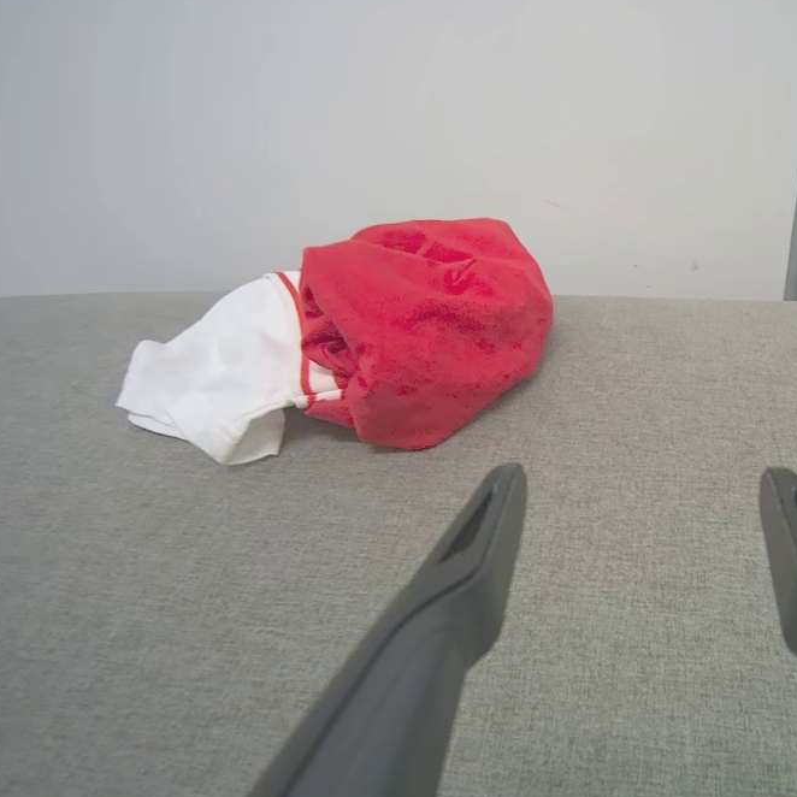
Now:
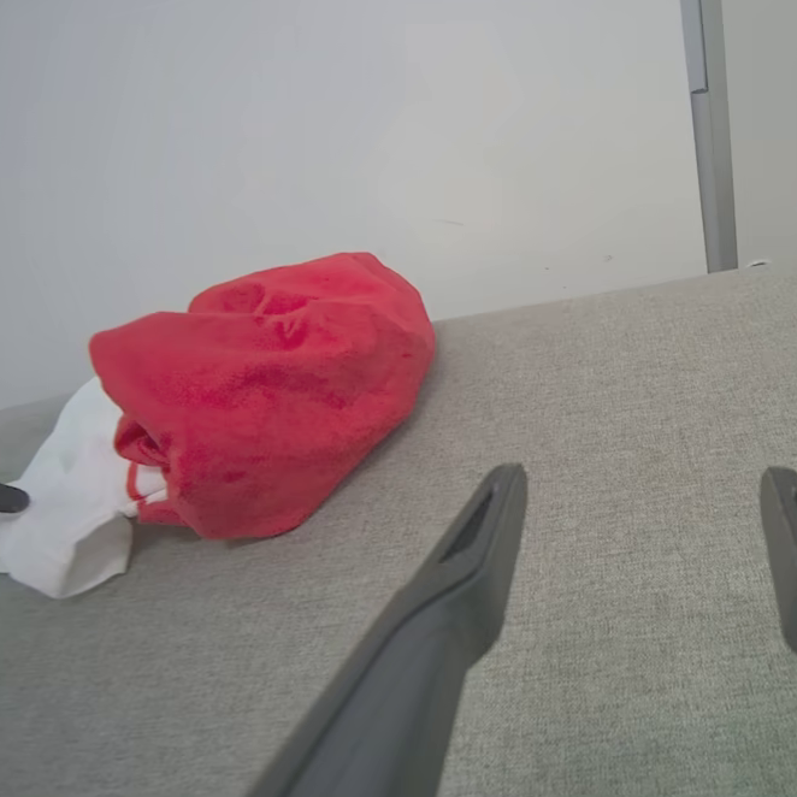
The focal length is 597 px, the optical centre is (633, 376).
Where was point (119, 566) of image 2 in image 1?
[273, 449]
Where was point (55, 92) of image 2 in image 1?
[227, 14]
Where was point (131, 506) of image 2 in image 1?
[303, 399]
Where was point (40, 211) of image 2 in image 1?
[185, 118]
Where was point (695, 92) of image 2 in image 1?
out of view
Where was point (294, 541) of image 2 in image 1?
[430, 457]
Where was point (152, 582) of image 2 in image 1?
[302, 467]
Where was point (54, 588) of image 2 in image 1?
[222, 454]
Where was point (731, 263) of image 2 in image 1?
out of view
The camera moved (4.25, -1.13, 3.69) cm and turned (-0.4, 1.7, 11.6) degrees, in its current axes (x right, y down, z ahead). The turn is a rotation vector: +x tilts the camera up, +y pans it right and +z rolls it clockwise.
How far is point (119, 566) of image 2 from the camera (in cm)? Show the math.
Match in image 1: (273, 449)
Lens distortion: too large to triangulate
Depth by eye ≈ 23.5 cm
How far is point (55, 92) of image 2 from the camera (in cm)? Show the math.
Match in image 1: (227, 14)
Lens distortion: too large to triangulate
Depth by eye ≈ 49.1 cm
